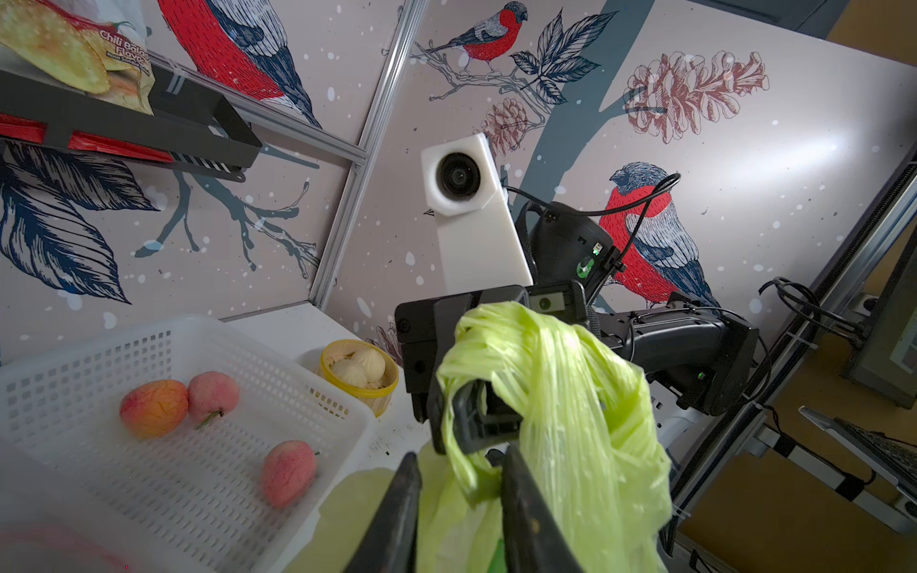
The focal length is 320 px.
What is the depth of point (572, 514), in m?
0.09
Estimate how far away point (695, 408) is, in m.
0.40
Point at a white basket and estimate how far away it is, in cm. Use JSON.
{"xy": [179, 482], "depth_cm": 39.3}
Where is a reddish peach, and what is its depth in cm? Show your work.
Location: (211, 388)
Edge pixels: (201, 374), (221, 416)
Size in pixels = √((221 − 201)² + (416 − 374)²) = 47 px
Real size ≈ 6.3 cm
Distance from the camera = focal length × real size ÷ size in pixels = 320 × 6.3 ÷ 47 = 42.9 cm
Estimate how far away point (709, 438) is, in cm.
66.3
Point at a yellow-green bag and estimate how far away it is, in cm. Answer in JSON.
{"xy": [597, 460], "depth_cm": 9.7}
